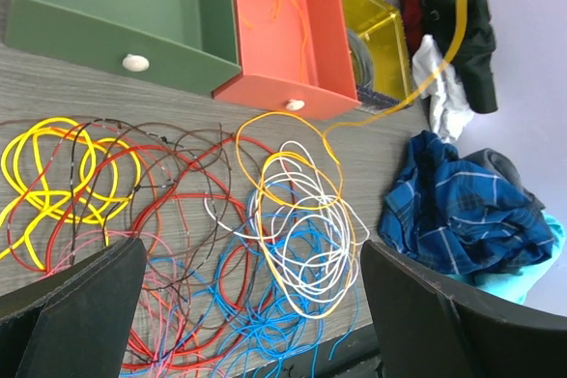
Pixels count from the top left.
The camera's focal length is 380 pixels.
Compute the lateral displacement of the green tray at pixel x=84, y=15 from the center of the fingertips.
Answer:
left 11.8 centimeters
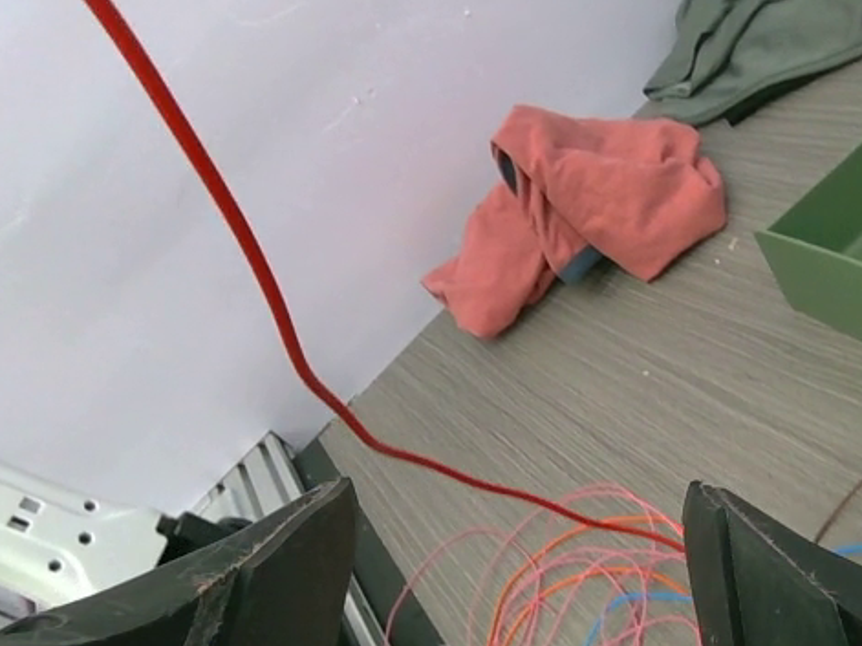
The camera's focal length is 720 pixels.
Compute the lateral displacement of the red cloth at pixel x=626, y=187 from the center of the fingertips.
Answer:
right 6.9 centimeters
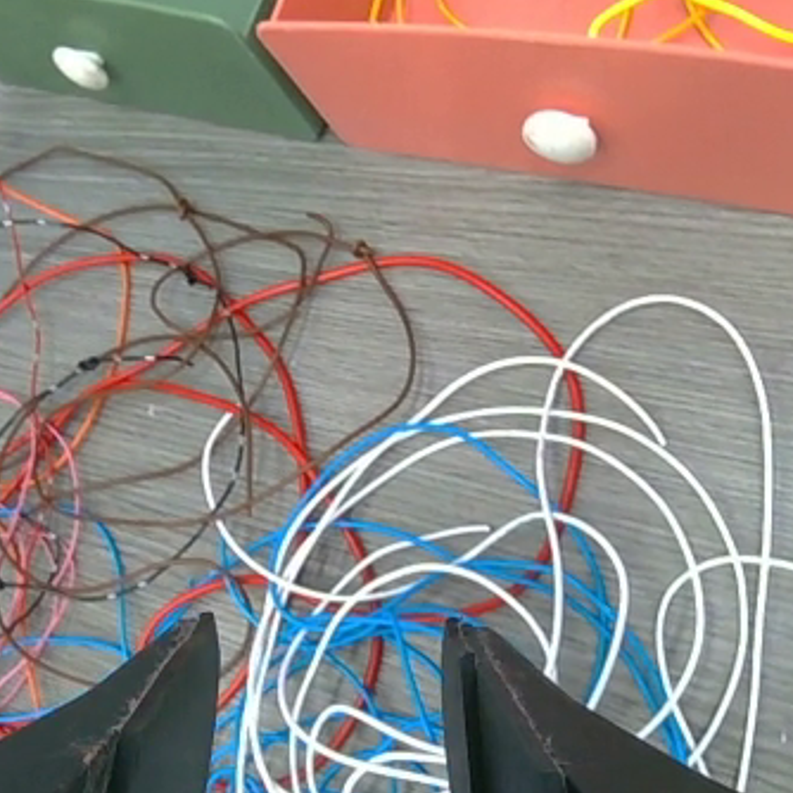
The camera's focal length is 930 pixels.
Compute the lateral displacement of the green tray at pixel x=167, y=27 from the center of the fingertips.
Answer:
left 5.7 centimeters
